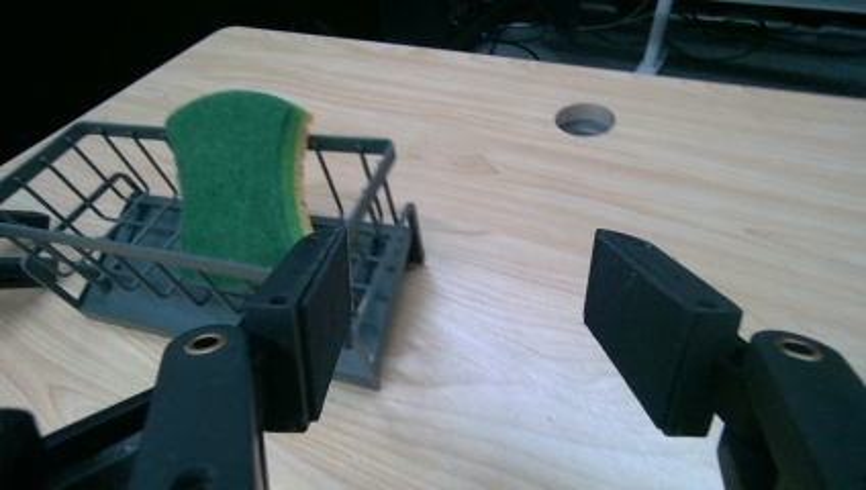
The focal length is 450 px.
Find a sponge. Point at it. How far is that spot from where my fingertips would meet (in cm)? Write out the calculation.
Where the fingertips would meet: pixel (467, 270), depth ≈ 11.2 cm
Sponge: pixel (235, 131), depth ≈ 22.2 cm
Ahead = object depth - fingertip depth = 22.2 - 11.2 = 11.0 cm
Right of the fingertips ≈ -10.7 cm
Down from the fingertips ≈ -6.3 cm
Distance = √(ahead² + right² + down²) = √(11.0² + (-10.7)² + (-6.3)²) = 16.6 cm
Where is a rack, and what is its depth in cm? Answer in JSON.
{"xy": [90, 199], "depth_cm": 30.3}
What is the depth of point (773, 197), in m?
0.301
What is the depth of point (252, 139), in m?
0.221
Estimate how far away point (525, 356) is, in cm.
25.0
